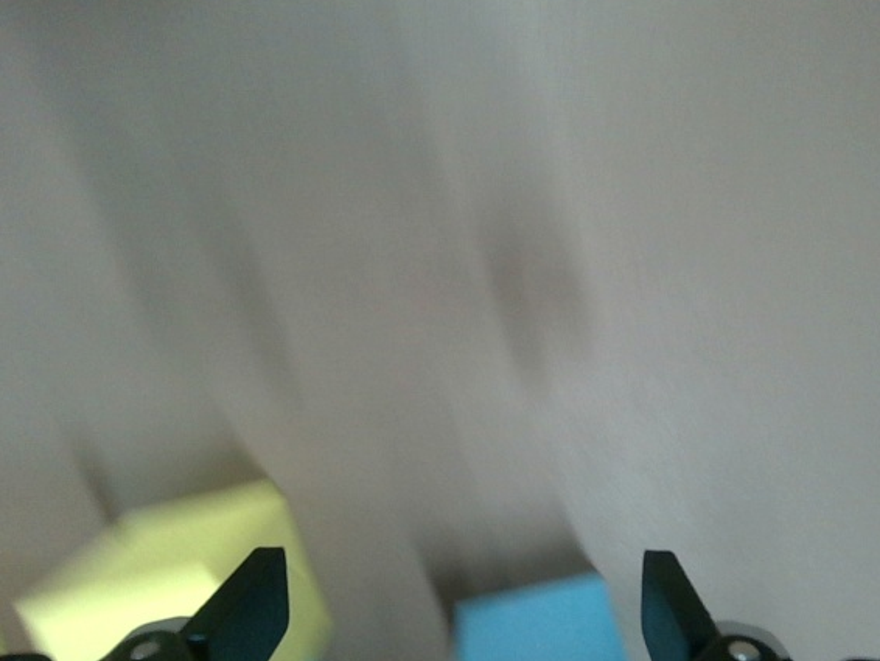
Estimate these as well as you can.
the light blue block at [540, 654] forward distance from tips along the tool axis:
4.3 centimeters
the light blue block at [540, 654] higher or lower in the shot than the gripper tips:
Lower
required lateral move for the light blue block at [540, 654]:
Right
